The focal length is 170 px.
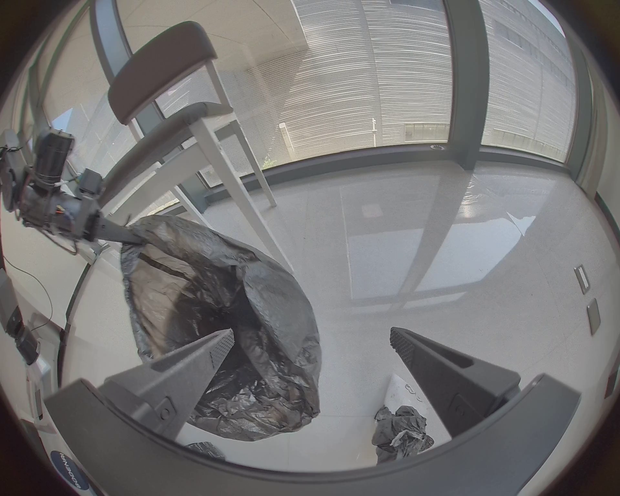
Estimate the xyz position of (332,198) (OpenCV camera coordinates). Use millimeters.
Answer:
(93, -201, 656)

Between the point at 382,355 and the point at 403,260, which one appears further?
the point at 403,260

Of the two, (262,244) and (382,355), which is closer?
(382,355)

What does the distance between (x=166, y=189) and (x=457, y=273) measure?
67.6 cm

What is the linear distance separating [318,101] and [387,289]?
781mm

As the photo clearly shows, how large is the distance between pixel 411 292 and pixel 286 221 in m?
0.49

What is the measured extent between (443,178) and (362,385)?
2.614 feet

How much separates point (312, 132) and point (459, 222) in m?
0.72

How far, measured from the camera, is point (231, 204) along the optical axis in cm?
87.1

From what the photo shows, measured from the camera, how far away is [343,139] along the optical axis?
28.22 inches

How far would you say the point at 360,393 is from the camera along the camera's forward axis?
26.9 cm

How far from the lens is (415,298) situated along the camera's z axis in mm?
353

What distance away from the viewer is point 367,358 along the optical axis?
0.31m

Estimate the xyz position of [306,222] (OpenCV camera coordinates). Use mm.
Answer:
(-8, -97, 611)

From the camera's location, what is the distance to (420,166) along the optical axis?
648 millimetres

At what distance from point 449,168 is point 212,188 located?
4.311 feet

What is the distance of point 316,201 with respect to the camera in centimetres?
67.0

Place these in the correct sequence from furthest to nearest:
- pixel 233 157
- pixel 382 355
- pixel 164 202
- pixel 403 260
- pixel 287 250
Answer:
pixel 164 202, pixel 233 157, pixel 287 250, pixel 403 260, pixel 382 355

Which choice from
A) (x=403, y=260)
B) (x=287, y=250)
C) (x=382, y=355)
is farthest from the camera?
(x=287, y=250)

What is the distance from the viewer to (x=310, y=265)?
49.2 cm

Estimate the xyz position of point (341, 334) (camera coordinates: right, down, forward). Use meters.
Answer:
(0.074, 0.198, 0.358)

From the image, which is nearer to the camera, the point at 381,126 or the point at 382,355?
the point at 382,355

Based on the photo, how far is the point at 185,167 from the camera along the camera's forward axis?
0.22 metres
